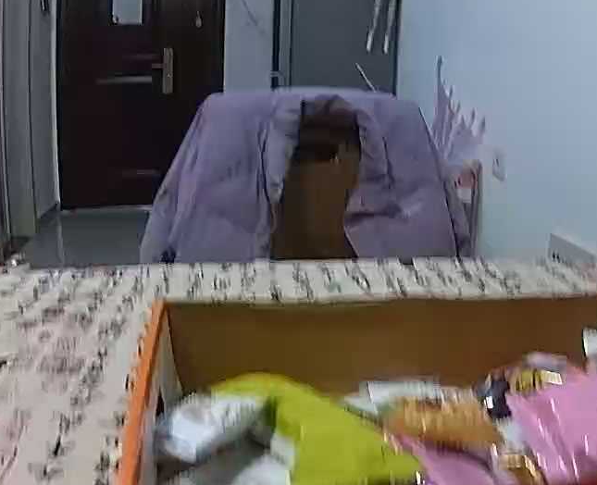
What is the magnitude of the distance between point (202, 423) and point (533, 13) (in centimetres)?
181.9

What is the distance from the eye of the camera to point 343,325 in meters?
0.457

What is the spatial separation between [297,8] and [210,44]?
69.62 inches

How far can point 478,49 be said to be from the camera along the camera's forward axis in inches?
87.29

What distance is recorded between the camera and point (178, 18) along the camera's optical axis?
4.631 metres

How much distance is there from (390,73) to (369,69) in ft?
0.323

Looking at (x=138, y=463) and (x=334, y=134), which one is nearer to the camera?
(x=138, y=463)

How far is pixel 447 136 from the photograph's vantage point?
2.526 metres

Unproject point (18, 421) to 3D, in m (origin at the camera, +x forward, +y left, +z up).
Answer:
(0.418, 0.186, -0.112)

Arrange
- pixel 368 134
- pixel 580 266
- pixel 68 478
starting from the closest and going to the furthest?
pixel 68 478
pixel 580 266
pixel 368 134

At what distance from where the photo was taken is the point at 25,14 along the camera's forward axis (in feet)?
12.574

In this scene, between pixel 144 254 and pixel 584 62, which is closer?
pixel 144 254

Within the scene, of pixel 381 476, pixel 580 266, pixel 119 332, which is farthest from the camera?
pixel 580 266

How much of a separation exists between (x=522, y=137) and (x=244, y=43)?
10.519 feet

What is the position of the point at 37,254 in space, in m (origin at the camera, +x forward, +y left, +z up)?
(3.603, 1.425, -0.040)

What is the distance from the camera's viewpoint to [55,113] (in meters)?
4.614

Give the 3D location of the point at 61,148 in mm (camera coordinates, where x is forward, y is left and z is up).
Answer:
(4666, 1664, 690)

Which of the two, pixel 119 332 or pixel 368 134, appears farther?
pixel 368 134

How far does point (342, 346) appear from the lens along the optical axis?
460 mm

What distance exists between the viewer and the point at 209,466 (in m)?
0.303

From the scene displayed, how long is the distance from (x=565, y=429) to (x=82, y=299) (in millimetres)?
494

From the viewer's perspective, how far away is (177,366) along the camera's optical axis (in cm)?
44.9

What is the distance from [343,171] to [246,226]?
0.216 metres
